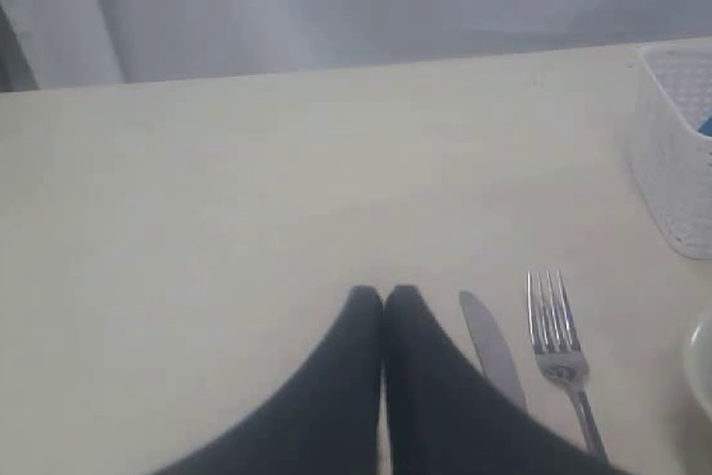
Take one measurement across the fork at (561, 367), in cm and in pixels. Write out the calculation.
Actual size ≈ 2.6 cm
Edge pixels: (542, 373), (586, 360)
Apparent size = sqrt((586 - 542)^2 + (373 - 360)^2) = 46 px
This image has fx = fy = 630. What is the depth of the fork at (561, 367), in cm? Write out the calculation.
Distance = focal length * actual size / apparent size = 630 * 2.6 / 46 = 35.6 cm
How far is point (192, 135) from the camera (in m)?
0.57
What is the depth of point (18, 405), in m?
0.33
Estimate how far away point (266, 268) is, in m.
0.41
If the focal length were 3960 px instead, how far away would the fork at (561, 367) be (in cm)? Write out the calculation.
Distance = focal length * actual size / apparent size = 3960 * 2.6 / 46 = 223.8 cm
